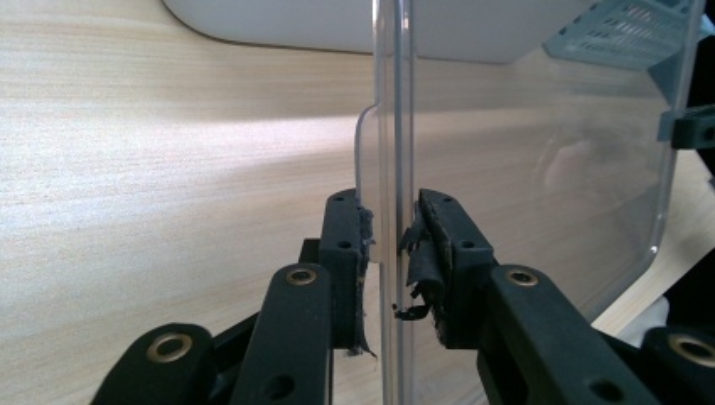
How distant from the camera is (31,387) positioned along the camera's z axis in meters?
0.10

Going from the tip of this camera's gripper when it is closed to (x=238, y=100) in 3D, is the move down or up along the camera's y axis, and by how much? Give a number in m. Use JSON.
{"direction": "up", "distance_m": 0.055}

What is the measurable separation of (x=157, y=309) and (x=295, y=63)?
0.14 m

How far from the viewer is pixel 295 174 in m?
0.17

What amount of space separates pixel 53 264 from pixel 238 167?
71mm

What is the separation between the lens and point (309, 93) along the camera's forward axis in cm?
19.4

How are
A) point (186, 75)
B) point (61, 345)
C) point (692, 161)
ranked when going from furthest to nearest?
point (692, 161)
point (186, 75)
point (61, 345)

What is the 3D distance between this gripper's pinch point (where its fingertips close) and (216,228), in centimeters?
7.1

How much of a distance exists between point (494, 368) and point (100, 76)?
0.556ft

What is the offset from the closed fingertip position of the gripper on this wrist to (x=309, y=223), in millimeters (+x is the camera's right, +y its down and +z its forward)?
(-31, 2, 51)

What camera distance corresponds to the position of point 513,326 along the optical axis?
0.197ft

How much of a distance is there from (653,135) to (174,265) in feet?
1.16

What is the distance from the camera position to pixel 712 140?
0.873 ft

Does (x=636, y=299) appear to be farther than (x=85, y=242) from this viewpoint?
Yes

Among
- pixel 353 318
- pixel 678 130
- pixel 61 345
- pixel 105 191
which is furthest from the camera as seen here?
pixel 678 130

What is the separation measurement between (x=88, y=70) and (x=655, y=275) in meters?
0.41

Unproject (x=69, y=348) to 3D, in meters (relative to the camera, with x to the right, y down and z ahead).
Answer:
(-0.086, 0.044, 0.109)

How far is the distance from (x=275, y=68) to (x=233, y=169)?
0.07 metres

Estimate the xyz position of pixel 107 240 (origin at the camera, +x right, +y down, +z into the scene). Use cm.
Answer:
(-8.5, 1.3, 12.4)

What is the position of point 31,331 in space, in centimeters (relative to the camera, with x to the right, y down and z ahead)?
(-9.5, 3.8, 10.6)

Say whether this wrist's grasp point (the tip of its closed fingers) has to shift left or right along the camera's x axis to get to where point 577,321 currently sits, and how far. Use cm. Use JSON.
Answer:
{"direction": "right", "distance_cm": 2.6}

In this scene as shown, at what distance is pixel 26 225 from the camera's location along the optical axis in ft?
0.38

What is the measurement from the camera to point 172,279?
12.9 centimetres

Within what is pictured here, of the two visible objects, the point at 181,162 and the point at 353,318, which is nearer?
the point at 353,318

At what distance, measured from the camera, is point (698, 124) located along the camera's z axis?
265mm

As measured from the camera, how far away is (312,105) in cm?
19.2

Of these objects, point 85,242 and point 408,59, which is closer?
point 408,59
